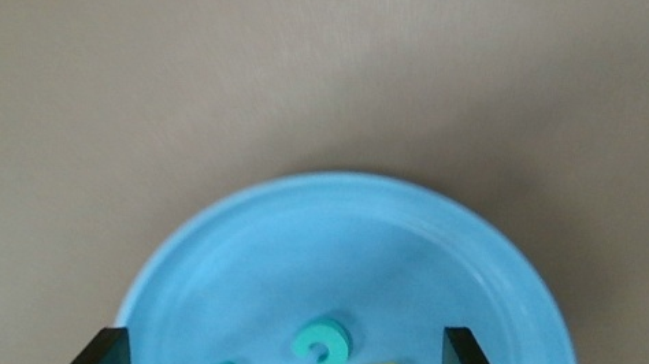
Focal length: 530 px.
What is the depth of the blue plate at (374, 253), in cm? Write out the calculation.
Physical span ≈ 18.1 cm
Opposite edges: (119, 316), (560, 316)
Span in pixels = 560 - 119 = 441 px
Distance = focal length × physical span / span in pixels = 530 × 18.1 / 441 = 21.8 cm
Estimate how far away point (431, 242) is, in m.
0.228
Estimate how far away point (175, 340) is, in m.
0.241
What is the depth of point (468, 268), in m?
0.227
